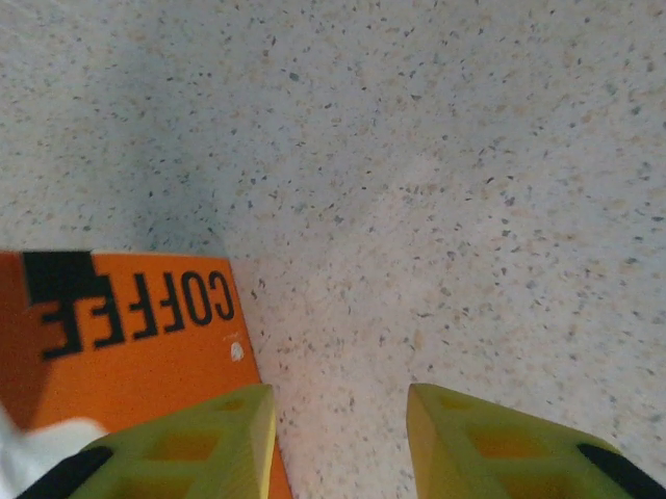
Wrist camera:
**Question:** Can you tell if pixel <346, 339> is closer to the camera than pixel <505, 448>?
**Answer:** No.

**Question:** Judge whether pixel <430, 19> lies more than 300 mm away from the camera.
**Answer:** No.

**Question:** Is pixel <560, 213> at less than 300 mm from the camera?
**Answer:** Yes.

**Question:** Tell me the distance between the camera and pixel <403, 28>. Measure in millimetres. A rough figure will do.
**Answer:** 173

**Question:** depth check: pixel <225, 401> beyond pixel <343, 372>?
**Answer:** No.

